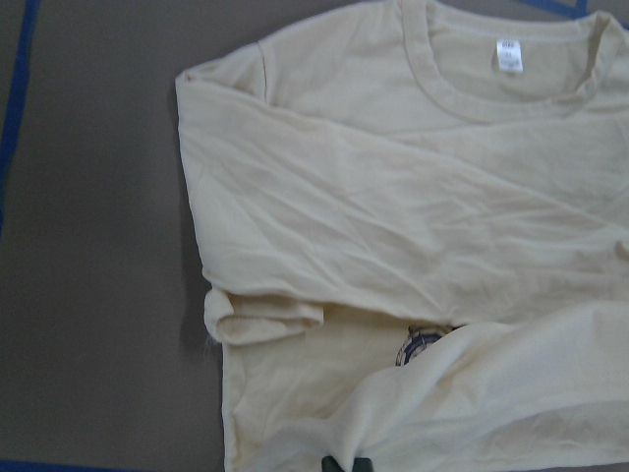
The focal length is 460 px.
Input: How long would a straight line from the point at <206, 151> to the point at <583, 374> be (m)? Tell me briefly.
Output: Somewhere around 0.275m.
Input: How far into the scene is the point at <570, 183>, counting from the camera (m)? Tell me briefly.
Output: Somewhere near 0.370m.
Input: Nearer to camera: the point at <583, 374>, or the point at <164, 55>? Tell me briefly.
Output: The point at <583, 374>, I think.
